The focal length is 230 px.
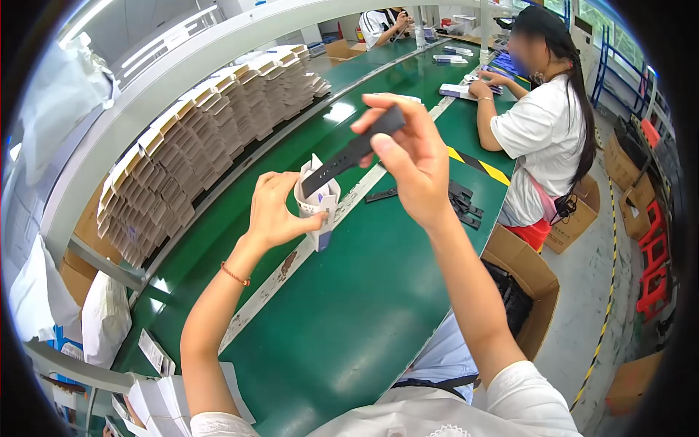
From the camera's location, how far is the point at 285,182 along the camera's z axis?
0.961ft

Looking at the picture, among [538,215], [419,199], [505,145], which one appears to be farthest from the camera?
[538,215]

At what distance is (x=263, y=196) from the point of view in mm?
284

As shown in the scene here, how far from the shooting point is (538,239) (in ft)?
2.28

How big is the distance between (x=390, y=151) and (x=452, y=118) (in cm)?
66.3

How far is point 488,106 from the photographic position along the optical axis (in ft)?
1.69

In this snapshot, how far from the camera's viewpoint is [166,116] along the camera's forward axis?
509mm

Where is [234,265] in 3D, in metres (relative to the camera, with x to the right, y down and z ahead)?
(-0.149, 0.055, 0.278)

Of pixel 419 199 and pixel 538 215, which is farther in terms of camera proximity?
pixel 538 215

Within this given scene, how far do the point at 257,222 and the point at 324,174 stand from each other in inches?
4.94

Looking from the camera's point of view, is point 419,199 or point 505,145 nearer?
point 419,199

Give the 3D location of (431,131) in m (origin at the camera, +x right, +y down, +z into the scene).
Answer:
(0.069, -0.074, 0.157)

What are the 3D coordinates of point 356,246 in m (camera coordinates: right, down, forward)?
(0.027, 0.047, 0.479)

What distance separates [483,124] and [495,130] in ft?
0.18

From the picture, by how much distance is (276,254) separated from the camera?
500mm

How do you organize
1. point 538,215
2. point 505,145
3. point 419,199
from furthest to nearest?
point 538,215, point 505,145, point 419,199

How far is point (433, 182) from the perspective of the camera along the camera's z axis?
17.0 centimetres

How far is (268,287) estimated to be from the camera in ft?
1.50

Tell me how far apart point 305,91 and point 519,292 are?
1272 mm

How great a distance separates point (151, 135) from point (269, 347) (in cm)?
69.8

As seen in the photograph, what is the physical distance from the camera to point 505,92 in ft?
2.23

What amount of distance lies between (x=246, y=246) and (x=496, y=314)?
0.34 meters
